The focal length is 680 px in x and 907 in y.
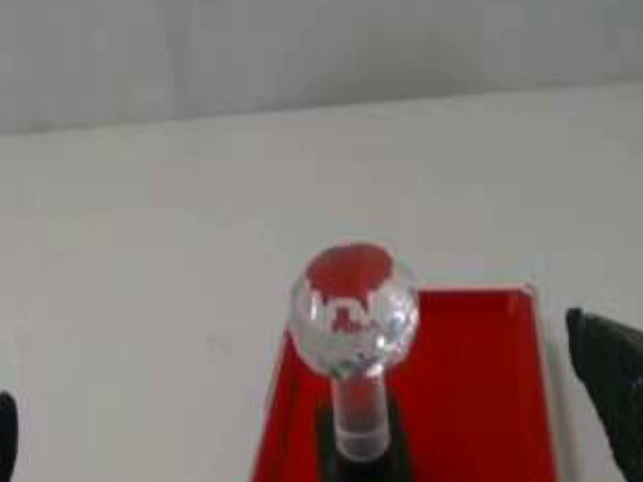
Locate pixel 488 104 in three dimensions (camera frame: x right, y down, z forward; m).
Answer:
(0.098, -0.061, 0.422)

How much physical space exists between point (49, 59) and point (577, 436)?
0.372 m

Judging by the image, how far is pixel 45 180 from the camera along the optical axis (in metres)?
0.423

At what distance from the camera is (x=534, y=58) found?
0.412 m

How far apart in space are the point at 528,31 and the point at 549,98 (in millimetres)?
33

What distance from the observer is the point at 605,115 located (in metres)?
0.397

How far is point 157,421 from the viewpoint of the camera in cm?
26.5

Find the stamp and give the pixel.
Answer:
(357,418)

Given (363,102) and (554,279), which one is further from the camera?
(363,102)

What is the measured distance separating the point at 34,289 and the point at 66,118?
0.158 meters

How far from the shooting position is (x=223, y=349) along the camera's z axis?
293mm

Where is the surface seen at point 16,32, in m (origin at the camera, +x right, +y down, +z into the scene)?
(-0.207, -0.106, 0.443)

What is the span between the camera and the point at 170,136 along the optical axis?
17.54 inches

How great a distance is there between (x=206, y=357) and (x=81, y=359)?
58 mm

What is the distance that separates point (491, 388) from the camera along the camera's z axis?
24.7 centimetres

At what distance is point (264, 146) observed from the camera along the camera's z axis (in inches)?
16.51

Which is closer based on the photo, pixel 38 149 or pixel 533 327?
pixel 533 327
